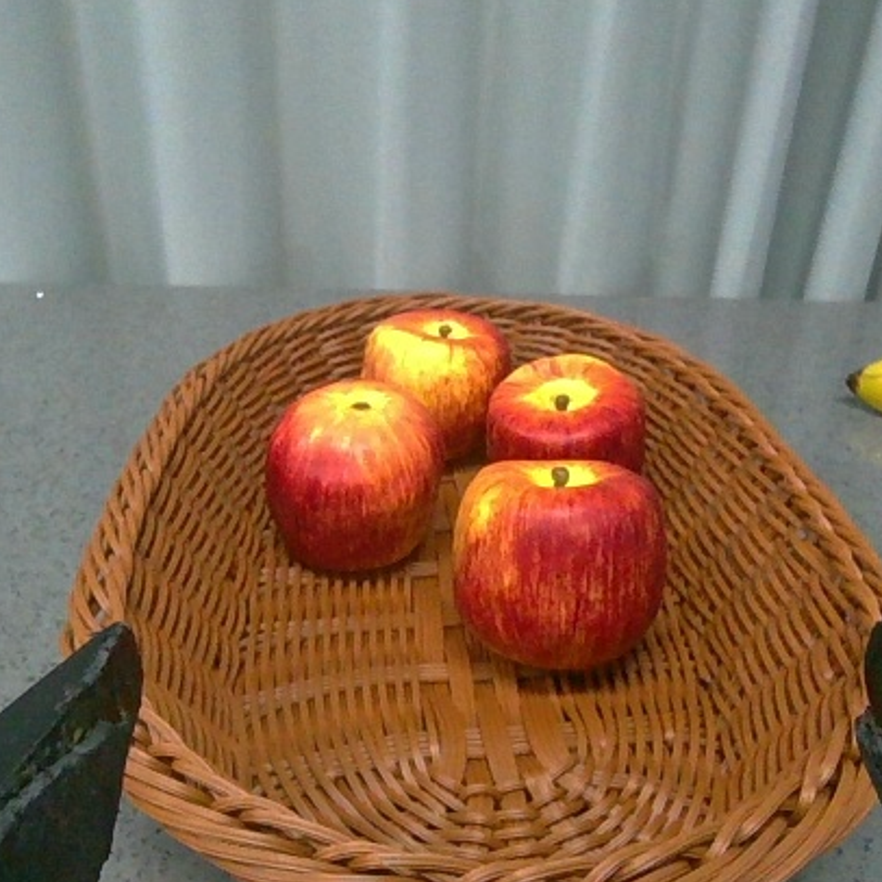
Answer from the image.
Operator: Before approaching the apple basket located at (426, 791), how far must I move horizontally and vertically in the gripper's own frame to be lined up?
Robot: left by 0.4 cm, down by 14.0 cm
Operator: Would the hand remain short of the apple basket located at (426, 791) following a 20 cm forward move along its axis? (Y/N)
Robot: N
